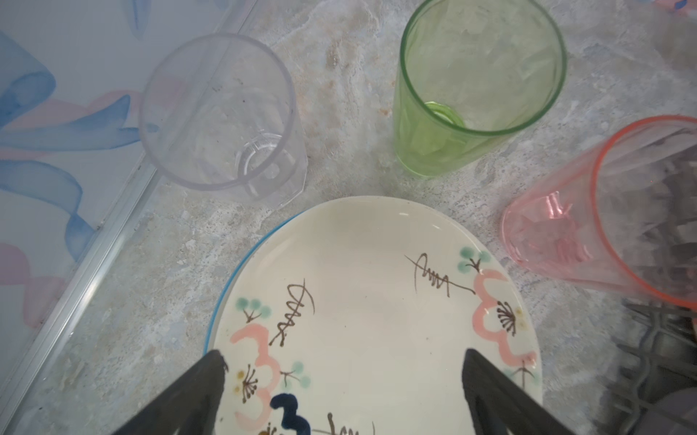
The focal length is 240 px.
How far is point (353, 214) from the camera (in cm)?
16.7
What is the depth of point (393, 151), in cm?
21.3
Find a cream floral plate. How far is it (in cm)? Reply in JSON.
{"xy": [357, 305], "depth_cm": 16.8}
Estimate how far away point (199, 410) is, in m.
0.079
